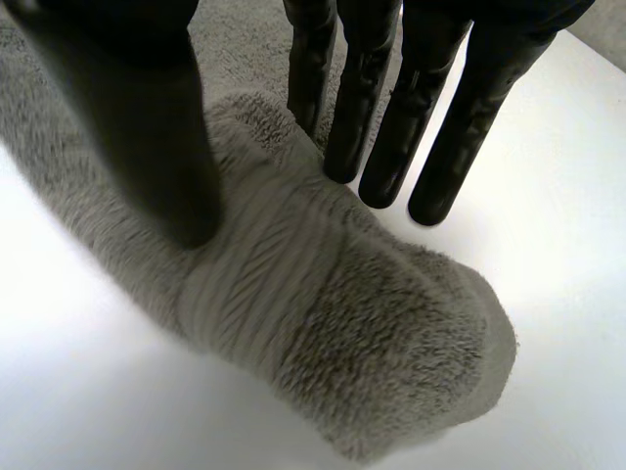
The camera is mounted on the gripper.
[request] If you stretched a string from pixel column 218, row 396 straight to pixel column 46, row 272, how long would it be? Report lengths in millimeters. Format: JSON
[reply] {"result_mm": 76}
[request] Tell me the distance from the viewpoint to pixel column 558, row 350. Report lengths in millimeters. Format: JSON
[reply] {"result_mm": 192}
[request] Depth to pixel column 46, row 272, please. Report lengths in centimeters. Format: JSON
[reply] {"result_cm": 13.7}
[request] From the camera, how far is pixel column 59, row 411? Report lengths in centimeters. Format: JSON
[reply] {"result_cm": 11.8}
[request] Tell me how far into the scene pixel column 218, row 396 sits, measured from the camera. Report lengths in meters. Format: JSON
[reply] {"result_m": 0.131}
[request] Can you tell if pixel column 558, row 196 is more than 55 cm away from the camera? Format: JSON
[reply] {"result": false}
